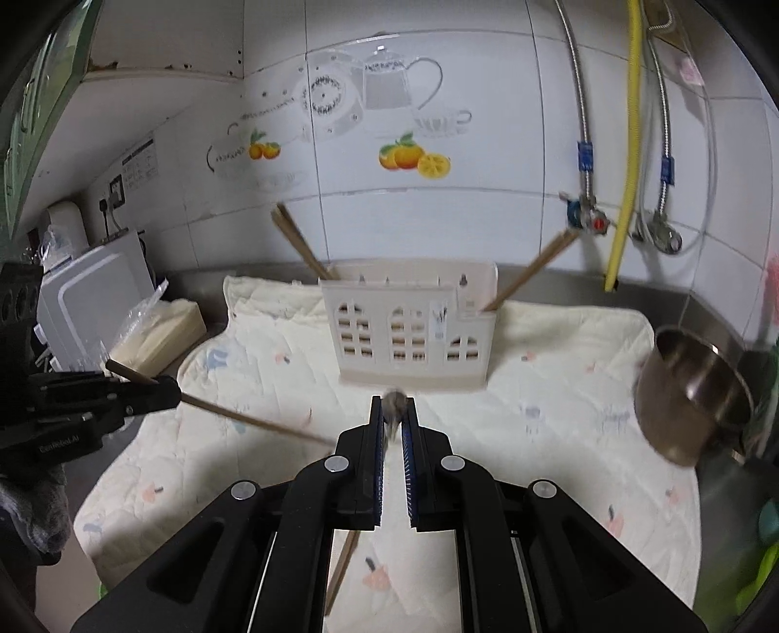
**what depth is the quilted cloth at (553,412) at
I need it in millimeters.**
311 millimeters.

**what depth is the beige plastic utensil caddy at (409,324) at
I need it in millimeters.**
321 millimeters.

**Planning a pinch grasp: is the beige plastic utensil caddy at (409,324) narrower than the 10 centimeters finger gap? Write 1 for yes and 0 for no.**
0

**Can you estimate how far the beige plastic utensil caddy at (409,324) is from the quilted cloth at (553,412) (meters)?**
Roughly 0.203 meters in a straight line.

